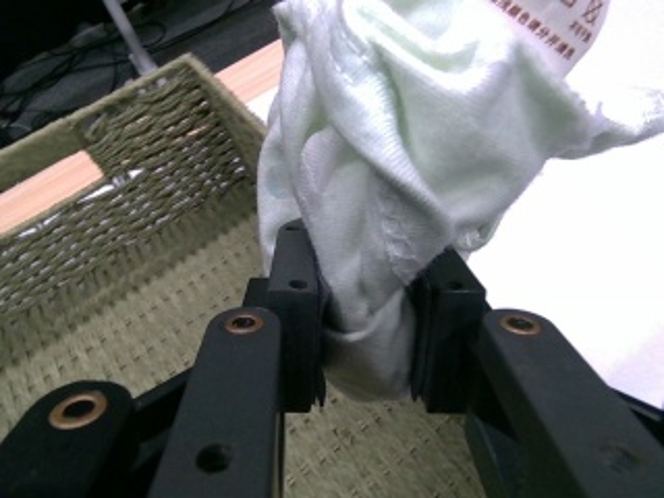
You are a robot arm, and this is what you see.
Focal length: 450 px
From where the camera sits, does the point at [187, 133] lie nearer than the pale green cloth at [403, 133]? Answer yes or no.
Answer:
no
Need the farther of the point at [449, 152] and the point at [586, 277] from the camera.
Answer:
the point at [586, 277]
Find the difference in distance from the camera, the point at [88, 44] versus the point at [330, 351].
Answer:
approx. 66.0 in
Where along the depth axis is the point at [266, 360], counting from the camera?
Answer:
approx. 2.6 in
